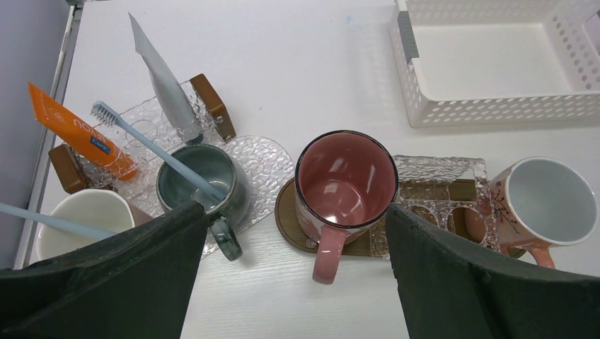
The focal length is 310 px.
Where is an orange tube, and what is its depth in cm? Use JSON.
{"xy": [55, 116], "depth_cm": 26.7}
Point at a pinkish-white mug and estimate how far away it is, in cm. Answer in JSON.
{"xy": [543, 193], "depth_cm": 30.3}
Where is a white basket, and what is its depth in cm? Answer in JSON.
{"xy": [499, 60], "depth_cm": 48.3}
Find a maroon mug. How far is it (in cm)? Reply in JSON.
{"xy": [347, 172], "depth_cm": 33.2}
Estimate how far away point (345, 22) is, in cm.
50.8
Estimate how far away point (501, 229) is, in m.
0.280
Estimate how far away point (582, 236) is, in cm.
25.6
